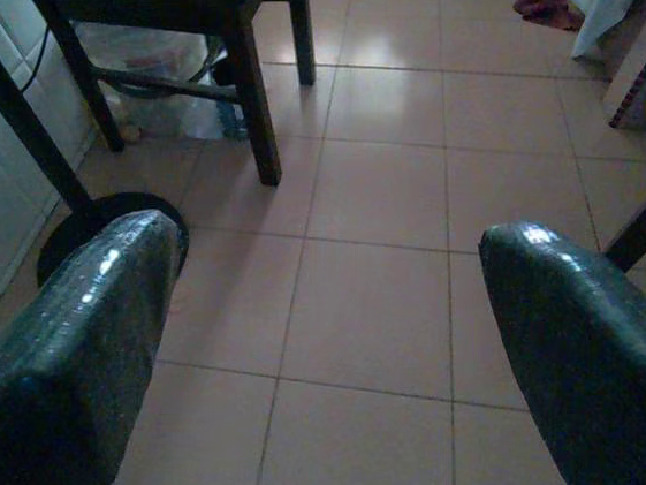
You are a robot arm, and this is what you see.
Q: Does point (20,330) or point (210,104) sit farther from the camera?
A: point (210,104)
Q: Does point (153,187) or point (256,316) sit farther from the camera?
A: point (153,187)
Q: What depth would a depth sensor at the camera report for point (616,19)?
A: approx. 105.8 cm
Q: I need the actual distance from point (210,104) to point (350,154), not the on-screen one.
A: approx. 32.8 cm
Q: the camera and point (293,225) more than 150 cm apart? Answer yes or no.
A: no
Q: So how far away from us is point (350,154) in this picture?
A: approx. 104.0 cm
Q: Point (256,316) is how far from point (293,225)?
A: approx. 20.1 cm
